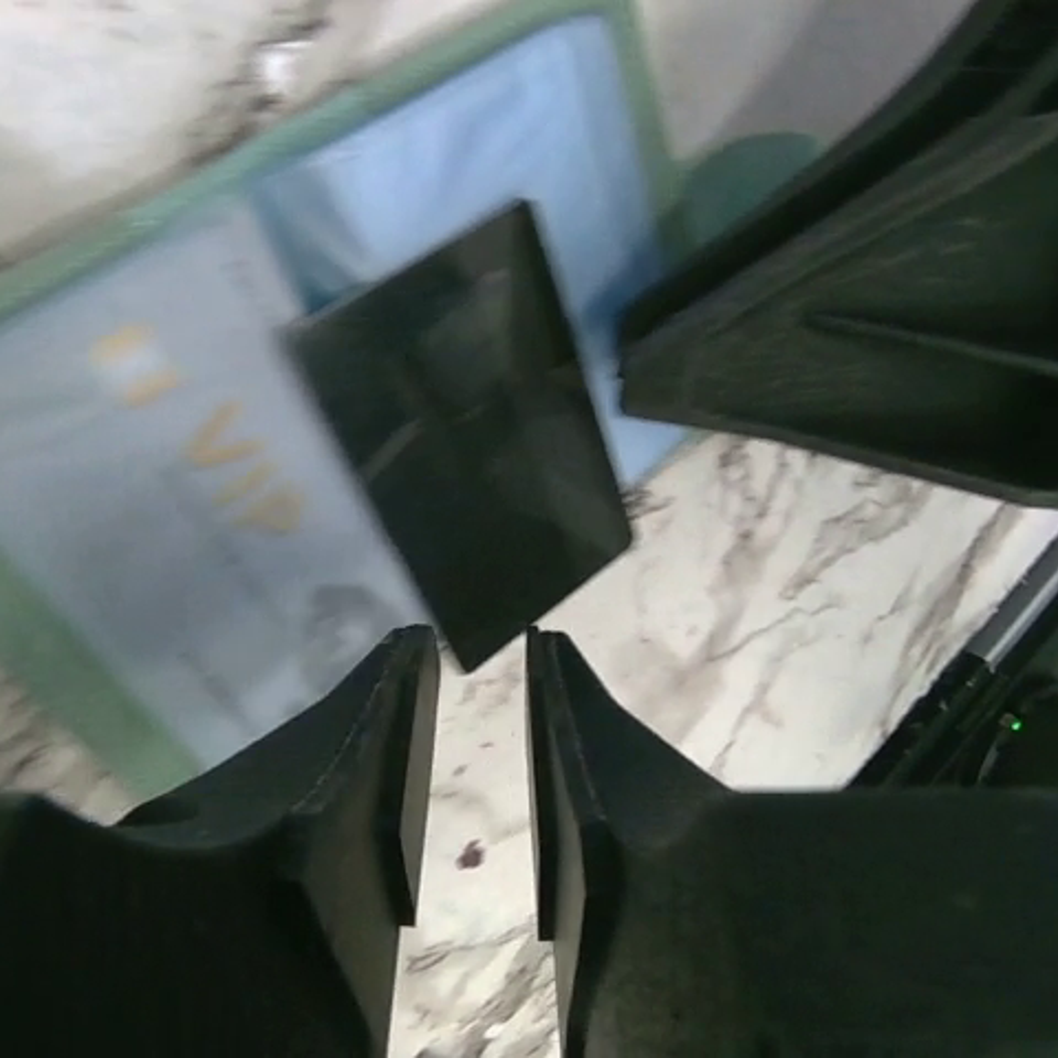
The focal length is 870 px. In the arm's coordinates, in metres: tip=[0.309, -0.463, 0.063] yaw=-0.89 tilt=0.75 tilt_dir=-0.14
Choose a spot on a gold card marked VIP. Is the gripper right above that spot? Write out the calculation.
Gold card marked VIP: at (181, 441)
Spot straight below the gripper: (377, 570)
Offset right in the picture ≈ -0.034 m
Offset up in the picture ≈ 0.033 m
Picture right, in the arm's axes = (cos(yaw), sin(yaw)) = (cos(-0.89), sin(-0.89)) = (0.629, -0.777)
Picture up, in the arm's axes = (-sin(yaw), cos(yaw)) = (0.777, 0.629)
Move = offset right * picture right + offset up * picture up = -0.034 * (0.629, -0.777) + 0.033 * (0.777, 0.629) = (0.004, 0.047) m
Target = tip + move = (0.309, -0.463) + (0.004, 0.047) = (0.313, -0.416) m
Length of the move = sqrt(0.004^2 + 0.047^2) = 0.047 m
Lined up (within 0.02 m)? 0.047 >= 0.02, so no
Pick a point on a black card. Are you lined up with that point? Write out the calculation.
Black card: at (457, 452)
Spot straight below the gripper: (377, 570)
Offset right in the picture ≈ 0.016 m
Offset up in the picture ≈ 0.024 m
Picture right, in the arm's axes = (cos(yaw), sin(yaw)) = (cos(-0.89), sin(-0.89)) = (0.629, -0.777)
Picture up, in the arm's axes = (-sin(yaw), cos(yaw)) = (0.777, 0.629)
Move = offset right * picture right + offset up * picture up = 0.016 * (0.629, -0.777) + 0.024 * (0.777, 0.629) = (0.029, 0.003) m
Target = tip + move = (0.309, -0.463) + (0.029, 0.003) = (0.338, -0.460) m
Length of the move = sqrt(0.029^2 + 0.003^2) = 0.029 m
Lined up (within 0.02 m)? 0.029 >= 0.02, so no
